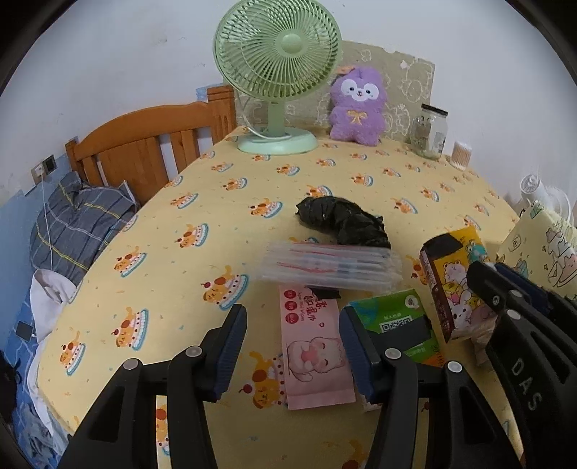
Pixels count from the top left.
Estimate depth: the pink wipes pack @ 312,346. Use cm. ~13 centimeters.
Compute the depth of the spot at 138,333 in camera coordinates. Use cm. ~13 centimeters.
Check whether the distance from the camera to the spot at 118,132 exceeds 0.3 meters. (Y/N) Y.
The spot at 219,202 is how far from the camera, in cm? ~26 centimeters.
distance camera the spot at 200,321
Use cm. ~15 centimeters.
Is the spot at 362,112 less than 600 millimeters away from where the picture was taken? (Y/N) Y.
